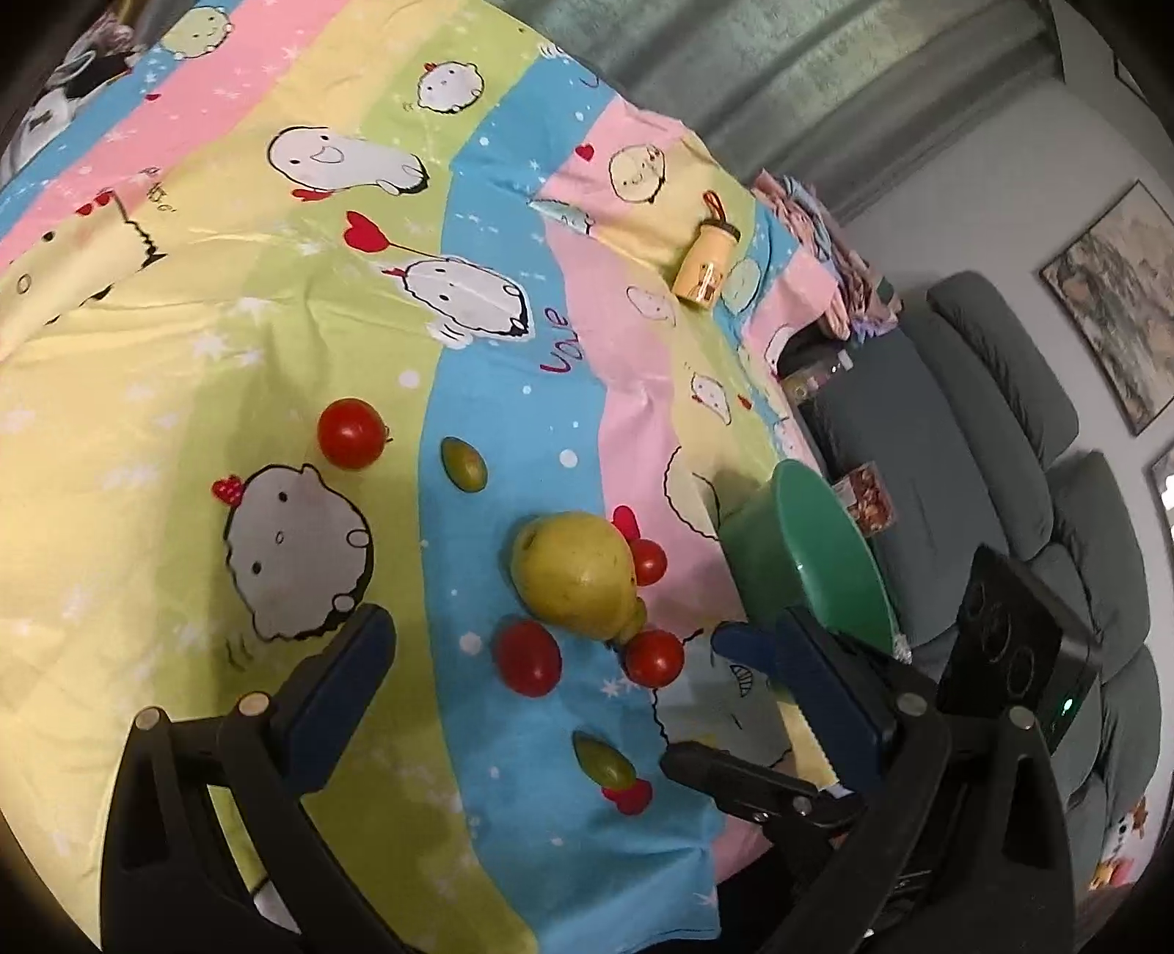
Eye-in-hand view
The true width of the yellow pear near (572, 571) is 5.2cm.
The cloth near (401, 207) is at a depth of 29.7cm.
